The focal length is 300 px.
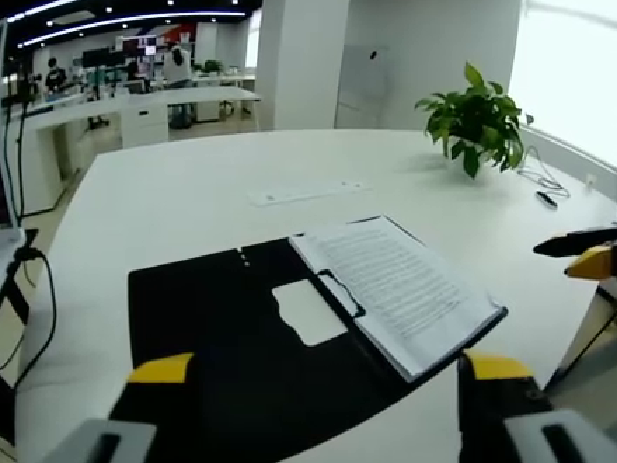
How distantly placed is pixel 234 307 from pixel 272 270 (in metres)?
0.092

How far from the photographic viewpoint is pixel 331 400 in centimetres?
26.5

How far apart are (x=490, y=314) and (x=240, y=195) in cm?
53.6

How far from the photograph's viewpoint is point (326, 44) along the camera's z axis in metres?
2.622

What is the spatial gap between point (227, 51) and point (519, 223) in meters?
7.773

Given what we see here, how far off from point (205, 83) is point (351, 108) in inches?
99.24

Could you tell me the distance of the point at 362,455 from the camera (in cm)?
21.3

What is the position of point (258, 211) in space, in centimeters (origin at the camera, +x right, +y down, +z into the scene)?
(-10.0, -4.0, 58.5)

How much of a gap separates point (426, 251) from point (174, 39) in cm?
793.9

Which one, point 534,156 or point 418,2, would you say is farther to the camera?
point 418,2

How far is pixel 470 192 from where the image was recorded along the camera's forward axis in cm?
78.1

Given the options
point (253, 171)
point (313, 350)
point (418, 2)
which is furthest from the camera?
point (418, 2)

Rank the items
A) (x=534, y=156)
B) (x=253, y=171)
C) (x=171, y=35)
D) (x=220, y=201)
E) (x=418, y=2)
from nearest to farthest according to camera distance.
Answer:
1. (x=220, y=201)
2. (x=253, y=171)
3. (x=534, y=156)
4. (x=418, y=2)
5. (x=171, y=35)

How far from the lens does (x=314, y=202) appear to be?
63.3 centimetres

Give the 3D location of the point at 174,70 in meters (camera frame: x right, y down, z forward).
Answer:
(-2.025, -2.338, 3.587)

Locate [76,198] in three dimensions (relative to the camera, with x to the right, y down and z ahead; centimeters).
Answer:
(-59.5, -7.7, 58.0)

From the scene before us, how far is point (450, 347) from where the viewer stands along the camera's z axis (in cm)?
30.8

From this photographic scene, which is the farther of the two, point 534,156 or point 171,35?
point 171,35

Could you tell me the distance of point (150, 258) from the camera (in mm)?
427

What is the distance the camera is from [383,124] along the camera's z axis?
3.233 metres

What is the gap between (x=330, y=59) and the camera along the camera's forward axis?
108.53 inches

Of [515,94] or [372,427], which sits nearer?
[372,427]

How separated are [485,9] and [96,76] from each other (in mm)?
5735
